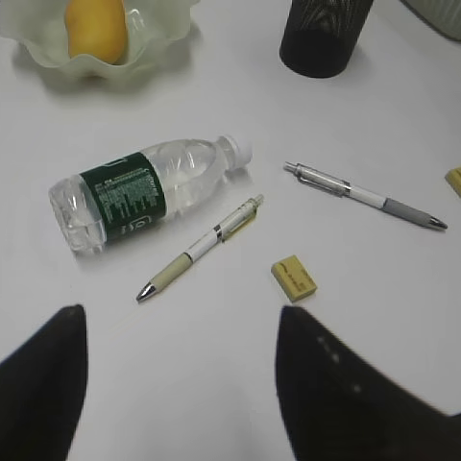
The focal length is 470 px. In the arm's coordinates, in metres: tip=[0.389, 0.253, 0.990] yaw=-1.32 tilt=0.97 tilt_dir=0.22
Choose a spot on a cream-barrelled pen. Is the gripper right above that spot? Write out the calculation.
Cream-barrelled pen: at (201, 248)
Spot straight below the gripper: below the picture
Offset right in the picture ~ 0.030 m
Offset up in the picture ~ 0.158 m
Picture right, in the arm's axes = (cos(yaw), sin(yaw)) = (cos(-1.32), sin(-1.32)) = (0.248, -0.969)
Picture up, in the arm's axes = (-sin(yaw), cos(yaw)) = (0.969, 0.248)
Move = offset right * picture right + offset up * picture up = 0.030 * (0.248, -0.969) + 0.158 * (0.969, 0.248) = (0.161, 0.010) m
Target = tip + move = (0.389, 0.253) + (0.161, 0.010) = (0.550, 0.263) m
Length of the move = sqrt(0.161**2 + 0.010**2) = 0.161 m
Lined up (within 0.02 m)? 0.161 >= 0.02, so no
